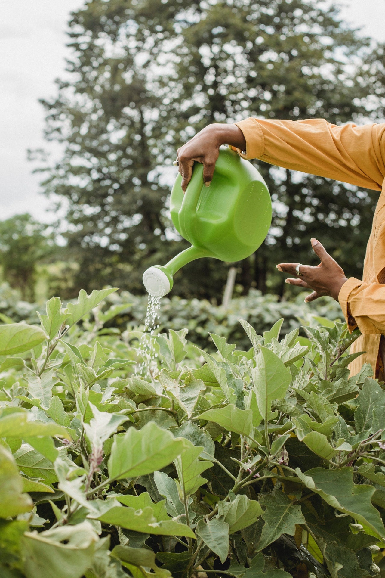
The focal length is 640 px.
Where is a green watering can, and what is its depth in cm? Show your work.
Location: (216, 217)
Edge pixels: (150, 293), (256, 170)
Apparent span = √((256 - 150)² + (293 - 170)²) = 162 px
True span ≈ 37.9 cm
Depth = focal length × true span / apparent span = 640 × 37.9 / 162 = 149.7 cm
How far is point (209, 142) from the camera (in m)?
1.37
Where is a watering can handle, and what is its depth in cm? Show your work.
Location: (191, 201)
Edge pixels: (185, 238), (199, 163)
Apparent span = √((199 - 185)² + (238 - 163)²) = 76 px
True span ≈ 17.5 cm
Depth = focal length × true span / apparent span = 640 × 17.5 / 76 = 147.4 cm
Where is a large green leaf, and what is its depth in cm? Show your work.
Location: (142, 521)
Edge pixels: (90, 513), (192, 532)
Apparent span = √((192 - 90)² + (532 - 513)²) = 104 px
True span ≈ 13.7 cm
Depth = focal length × true span / apparent span = 640 × 13.7 / 104 = 84.3 cm
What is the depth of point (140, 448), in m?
0.82
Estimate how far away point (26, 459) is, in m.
0.96
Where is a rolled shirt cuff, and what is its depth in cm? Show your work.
Location: (345, 300)
Edge pixels: (349, 277), (349, 332)
Apparent span = 332 - 277 = 55 px
True span ≈ 11.7 cm
Depth = focal length × true span / apparent span = 640 × 11.7 / 55 = 136.1 cm
